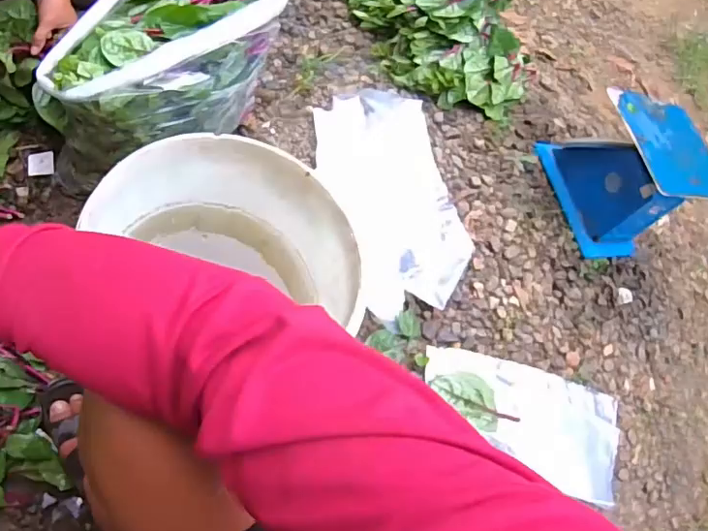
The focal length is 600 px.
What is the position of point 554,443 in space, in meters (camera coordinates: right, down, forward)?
(0.358, 0.307, 0.978)

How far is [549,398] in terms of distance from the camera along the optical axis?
101.4 cm

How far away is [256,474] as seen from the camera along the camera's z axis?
242 millimetres

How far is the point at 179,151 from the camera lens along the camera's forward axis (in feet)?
2.133

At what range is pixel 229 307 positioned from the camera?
27.9 cm

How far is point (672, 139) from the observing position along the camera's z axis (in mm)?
1071

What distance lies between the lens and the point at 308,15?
120.8 cm

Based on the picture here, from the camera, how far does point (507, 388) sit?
983 millimetres

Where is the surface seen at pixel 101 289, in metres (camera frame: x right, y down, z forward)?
(-0.128, 0.011, 0.285)

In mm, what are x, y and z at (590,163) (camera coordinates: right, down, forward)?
(552, -245, 1307)

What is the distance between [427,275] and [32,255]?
0.763 m

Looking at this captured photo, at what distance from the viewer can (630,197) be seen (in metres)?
1.257

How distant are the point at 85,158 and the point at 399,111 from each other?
1.984ft

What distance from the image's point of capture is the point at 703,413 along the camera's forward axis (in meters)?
1.199

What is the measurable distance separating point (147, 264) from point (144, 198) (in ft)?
1.289
